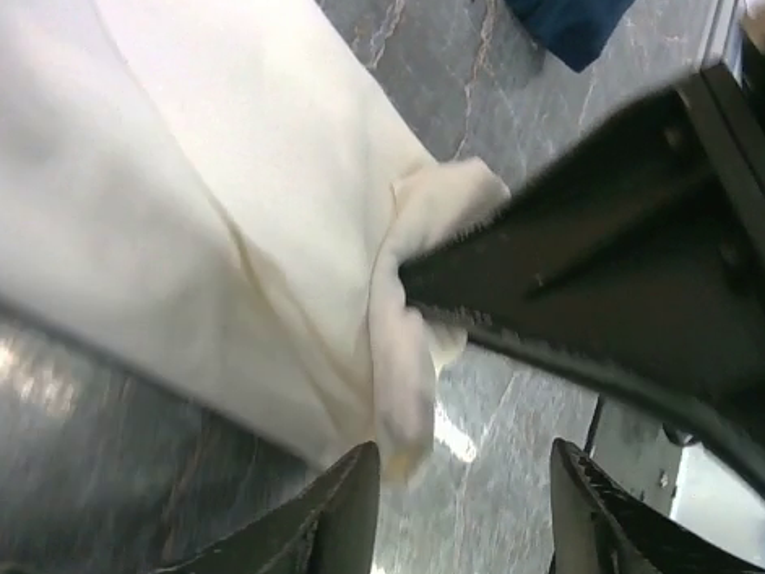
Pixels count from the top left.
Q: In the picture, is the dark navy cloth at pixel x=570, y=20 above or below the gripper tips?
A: Above
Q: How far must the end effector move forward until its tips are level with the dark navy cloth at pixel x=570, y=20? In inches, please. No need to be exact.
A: 6 in
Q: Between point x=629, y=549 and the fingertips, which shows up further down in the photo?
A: Point x=629, y=549
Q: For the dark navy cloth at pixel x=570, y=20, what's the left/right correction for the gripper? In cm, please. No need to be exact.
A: Right by 4 cm
